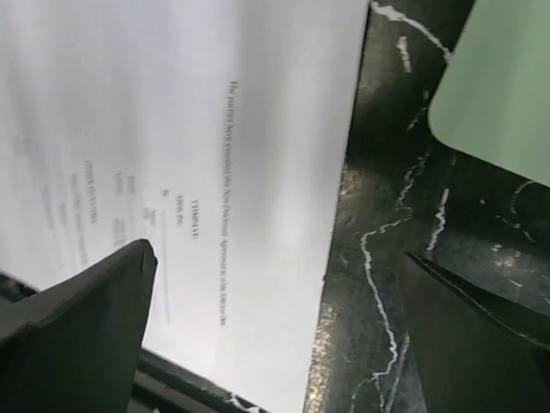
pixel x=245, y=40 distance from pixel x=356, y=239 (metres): 0.085
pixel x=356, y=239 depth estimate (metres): 0.180
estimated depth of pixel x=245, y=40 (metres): 0.168
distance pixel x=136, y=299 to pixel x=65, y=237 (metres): 0.163
